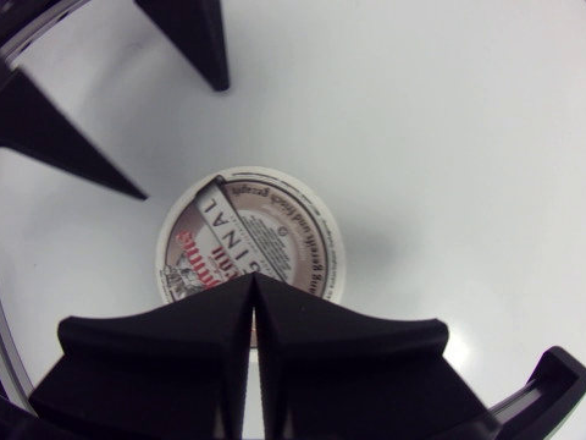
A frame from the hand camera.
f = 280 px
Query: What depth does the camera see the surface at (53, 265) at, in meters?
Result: The surface at (53, 265) sits about 0.163 meters away.
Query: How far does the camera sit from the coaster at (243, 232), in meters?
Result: It's about 0.143 meters away.
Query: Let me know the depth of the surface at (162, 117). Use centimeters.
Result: 16.0 centimeters or so.
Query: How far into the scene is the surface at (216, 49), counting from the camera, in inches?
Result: Looks like 4.7 inches.
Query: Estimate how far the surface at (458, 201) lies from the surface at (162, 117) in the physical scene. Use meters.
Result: 0.185 meters
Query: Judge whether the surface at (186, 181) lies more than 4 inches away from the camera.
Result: yep
